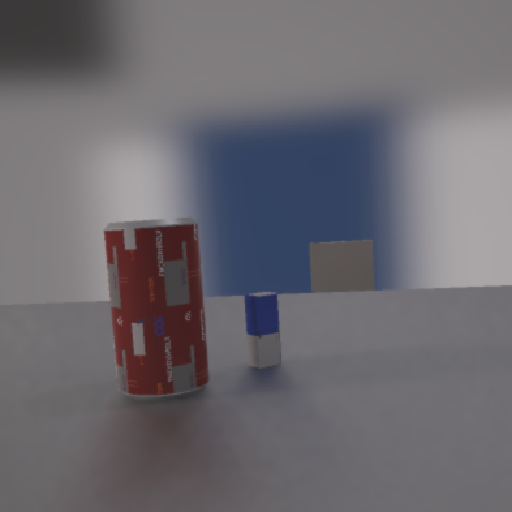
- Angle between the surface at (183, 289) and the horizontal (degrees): 90 degrees
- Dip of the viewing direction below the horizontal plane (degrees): 4 degrees
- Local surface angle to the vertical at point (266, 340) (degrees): 0 degrees
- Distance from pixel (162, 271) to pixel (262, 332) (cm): 11.4 centimetres
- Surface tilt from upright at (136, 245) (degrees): 0 degrees
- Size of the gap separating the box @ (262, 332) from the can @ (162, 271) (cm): 4.7 centimetres
